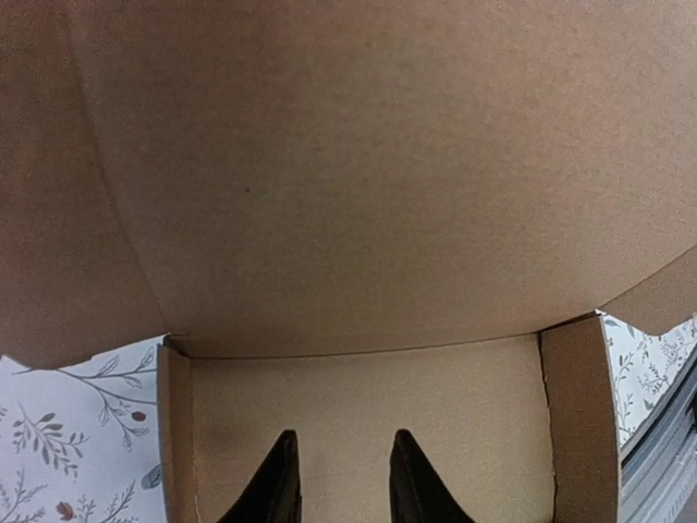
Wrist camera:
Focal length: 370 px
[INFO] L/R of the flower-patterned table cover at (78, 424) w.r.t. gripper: Left.
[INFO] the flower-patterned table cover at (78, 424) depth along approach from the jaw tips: 4 cm.
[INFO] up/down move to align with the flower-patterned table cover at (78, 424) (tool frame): Down: 6 cm.
